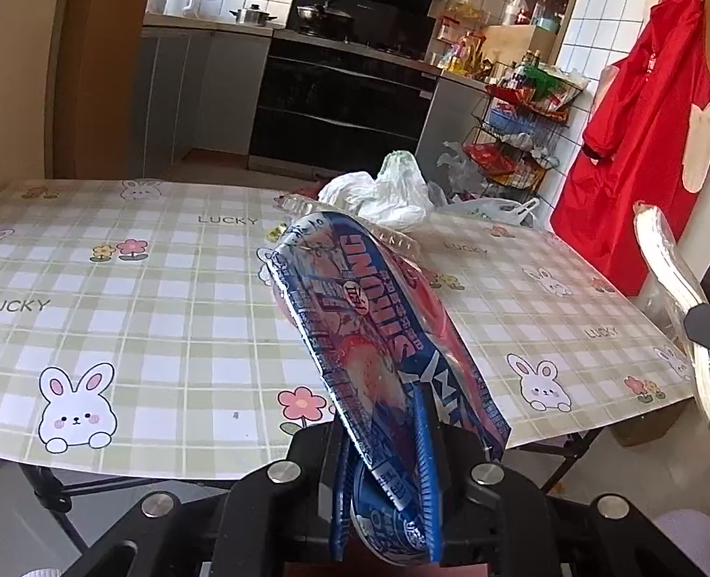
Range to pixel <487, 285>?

About 0.627 metres.

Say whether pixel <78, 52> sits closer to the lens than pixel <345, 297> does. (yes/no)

no

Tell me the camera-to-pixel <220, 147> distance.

2.138 metres from the camera.

